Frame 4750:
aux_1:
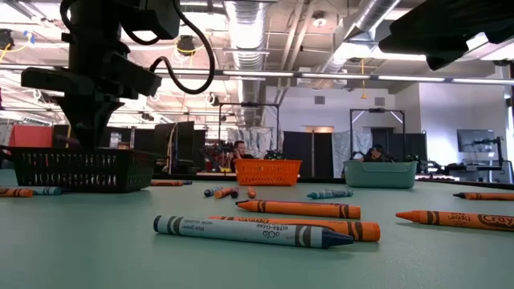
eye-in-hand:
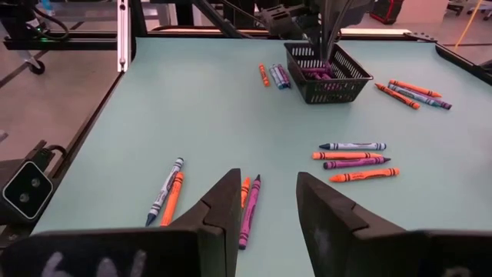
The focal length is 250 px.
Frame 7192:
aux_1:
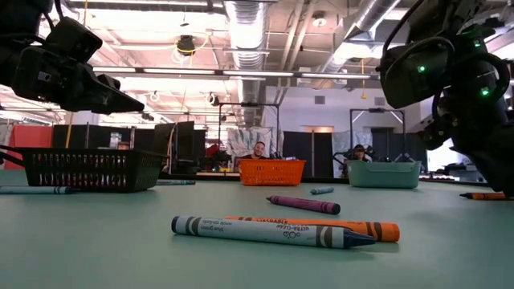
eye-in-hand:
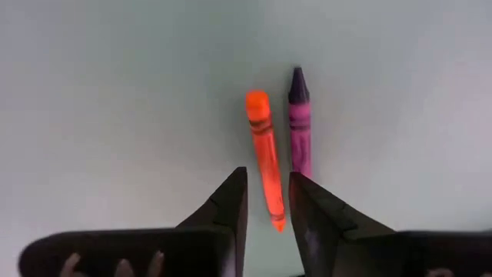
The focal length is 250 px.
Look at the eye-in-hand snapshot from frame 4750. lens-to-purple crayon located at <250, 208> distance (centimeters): 25.4
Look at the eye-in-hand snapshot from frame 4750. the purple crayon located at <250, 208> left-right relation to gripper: left
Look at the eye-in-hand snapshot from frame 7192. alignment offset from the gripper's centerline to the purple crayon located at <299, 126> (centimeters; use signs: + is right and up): [1.1, 2.3]
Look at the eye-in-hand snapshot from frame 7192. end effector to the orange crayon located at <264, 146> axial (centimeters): 0.6
